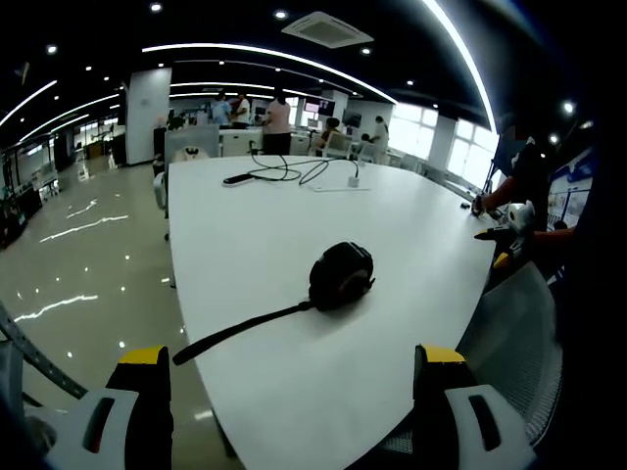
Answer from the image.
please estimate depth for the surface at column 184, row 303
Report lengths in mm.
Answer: The depth is 247 millimeters.
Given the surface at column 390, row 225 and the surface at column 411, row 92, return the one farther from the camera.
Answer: The surface at column 411, row 92.
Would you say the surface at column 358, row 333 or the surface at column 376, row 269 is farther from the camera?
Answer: The surface at column 376, row 269 is further.
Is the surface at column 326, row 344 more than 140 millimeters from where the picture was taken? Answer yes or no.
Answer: Yes.
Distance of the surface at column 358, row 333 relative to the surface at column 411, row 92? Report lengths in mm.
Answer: Approximately 5778 millimeters.
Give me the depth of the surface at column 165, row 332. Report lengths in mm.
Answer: I'd estimate 1008 millimeters.
